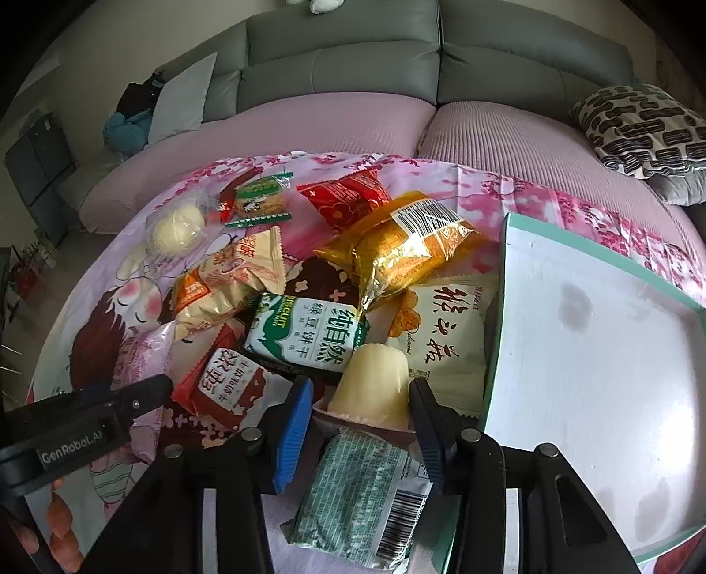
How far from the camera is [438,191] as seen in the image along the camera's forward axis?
0.803 ft

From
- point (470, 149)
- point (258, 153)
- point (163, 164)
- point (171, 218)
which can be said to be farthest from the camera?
point (163, 164)

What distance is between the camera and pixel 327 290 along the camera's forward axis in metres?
0.188

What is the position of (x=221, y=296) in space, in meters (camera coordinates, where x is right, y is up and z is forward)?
(-0.095, 0.011, 0.172)

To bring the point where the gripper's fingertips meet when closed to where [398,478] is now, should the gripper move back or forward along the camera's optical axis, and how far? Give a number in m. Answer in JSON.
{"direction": "back", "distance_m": 0.034}

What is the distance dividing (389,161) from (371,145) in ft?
0.447

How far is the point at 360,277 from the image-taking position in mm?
155

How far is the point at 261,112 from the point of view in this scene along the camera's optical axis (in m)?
0.612

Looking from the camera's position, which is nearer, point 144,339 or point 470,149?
point 144,339

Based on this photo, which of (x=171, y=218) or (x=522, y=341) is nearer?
(x=522, y=341)

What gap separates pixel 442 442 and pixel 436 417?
0.014m

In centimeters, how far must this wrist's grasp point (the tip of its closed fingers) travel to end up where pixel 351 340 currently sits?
2.5

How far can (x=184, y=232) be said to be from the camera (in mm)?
199

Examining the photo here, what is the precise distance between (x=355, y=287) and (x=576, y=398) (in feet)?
0.543

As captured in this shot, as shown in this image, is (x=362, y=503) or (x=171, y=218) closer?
(x=362, y=503)

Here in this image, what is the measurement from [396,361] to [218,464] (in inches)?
3.26

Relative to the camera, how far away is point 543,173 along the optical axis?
0.927ft

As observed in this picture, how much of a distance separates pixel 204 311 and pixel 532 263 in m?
0.250

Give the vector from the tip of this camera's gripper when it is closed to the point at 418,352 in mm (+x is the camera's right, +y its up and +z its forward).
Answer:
(31, 15, 10)

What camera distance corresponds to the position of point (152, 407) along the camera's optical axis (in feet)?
0.388

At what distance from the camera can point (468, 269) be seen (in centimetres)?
18.8

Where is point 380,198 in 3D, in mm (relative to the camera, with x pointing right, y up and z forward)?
(16, 80, 180)

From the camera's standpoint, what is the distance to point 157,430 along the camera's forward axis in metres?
0.119

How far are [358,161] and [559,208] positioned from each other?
0.241 metres

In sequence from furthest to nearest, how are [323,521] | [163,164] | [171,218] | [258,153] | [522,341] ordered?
[163,164]
[258,153]
[171,218]
[522,341]
[323,521]

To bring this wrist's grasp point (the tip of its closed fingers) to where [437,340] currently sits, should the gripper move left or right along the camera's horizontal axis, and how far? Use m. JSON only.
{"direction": "right", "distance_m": 0.041}

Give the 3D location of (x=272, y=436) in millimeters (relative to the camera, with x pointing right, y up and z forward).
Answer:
(-27, -40, 78)
